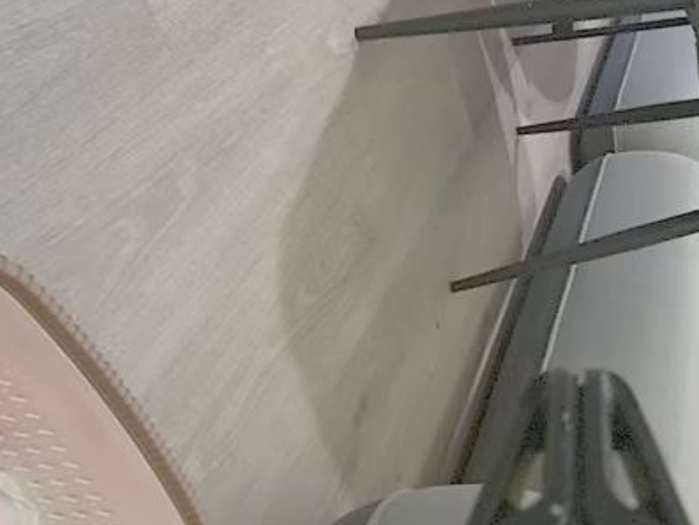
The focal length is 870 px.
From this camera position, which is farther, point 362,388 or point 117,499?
point 362,388

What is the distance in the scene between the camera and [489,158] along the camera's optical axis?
1.47 m

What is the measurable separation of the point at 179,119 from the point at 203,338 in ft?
0.62

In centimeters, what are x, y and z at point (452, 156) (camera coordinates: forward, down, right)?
(132.7, -16.3, 15.4)

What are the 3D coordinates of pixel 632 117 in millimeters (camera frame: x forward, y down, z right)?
(1542, -274, 514)

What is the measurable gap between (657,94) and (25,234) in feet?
5.50

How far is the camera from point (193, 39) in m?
0.82

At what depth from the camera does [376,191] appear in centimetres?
110.1

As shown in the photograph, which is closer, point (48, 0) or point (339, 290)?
point (48, 0)

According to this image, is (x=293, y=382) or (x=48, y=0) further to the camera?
(x=293, y=382)

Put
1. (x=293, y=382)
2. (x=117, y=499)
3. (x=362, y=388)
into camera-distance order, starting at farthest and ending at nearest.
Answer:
(x=362, y=388) → (x=293, y=382) → (x=117, y=499)

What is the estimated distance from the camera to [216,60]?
0.85 m

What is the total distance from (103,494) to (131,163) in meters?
0.29

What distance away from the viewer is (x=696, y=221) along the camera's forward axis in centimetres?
118.0

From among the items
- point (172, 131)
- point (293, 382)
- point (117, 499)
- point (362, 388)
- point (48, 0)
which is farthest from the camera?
point (362, 388)

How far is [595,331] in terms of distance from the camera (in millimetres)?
1339

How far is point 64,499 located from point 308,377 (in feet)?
1.32

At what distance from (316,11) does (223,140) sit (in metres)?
0.25

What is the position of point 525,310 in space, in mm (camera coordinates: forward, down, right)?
(1445, 79, 290)

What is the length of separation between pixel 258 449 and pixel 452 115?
0.67 metres

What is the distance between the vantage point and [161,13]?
2.599ft

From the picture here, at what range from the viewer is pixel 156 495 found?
544mm

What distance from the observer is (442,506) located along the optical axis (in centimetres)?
79.6
